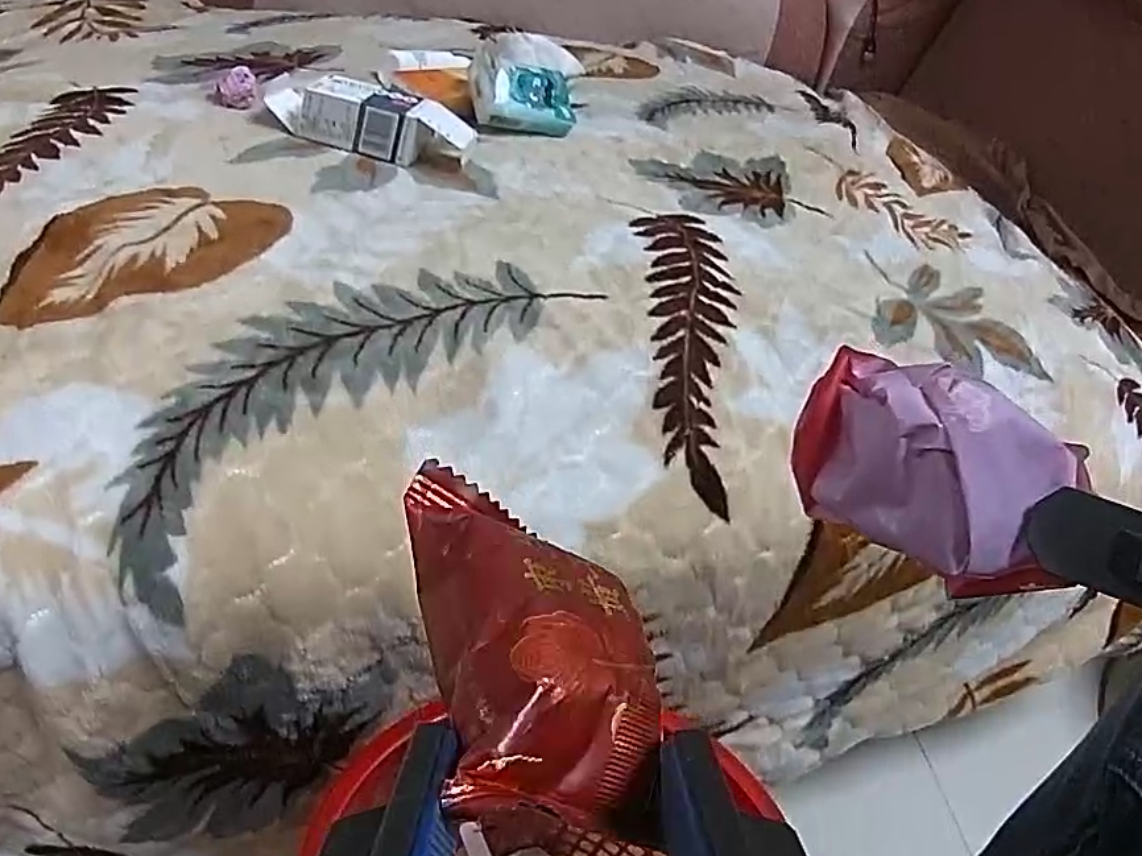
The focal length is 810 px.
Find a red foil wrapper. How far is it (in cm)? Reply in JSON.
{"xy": [542, 652], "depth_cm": 11.9}
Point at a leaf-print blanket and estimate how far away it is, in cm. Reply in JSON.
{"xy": [153, 368], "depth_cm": 27.1}
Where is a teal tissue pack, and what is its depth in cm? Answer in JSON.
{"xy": [529, 91], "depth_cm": 50.9}
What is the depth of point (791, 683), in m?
0.410
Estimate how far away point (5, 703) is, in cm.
24.2
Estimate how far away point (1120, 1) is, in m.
0.597
